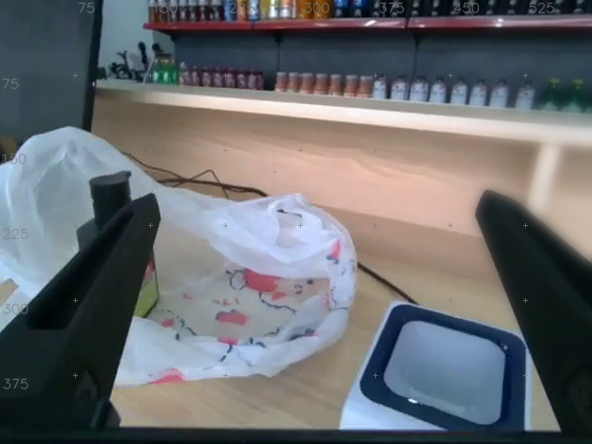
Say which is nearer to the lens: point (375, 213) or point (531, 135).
Point (531, 135) is closer.

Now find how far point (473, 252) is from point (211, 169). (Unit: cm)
I'd say 47.9 centimetres.

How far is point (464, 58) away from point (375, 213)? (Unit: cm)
Looks like 161.2 centimetres.

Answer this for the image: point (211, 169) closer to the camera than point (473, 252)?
No.

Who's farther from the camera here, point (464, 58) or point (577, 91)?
Point (464, 58) is further.

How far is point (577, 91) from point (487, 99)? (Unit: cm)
~33.9 centimetres

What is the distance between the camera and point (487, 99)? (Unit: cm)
185.1 centimetres.

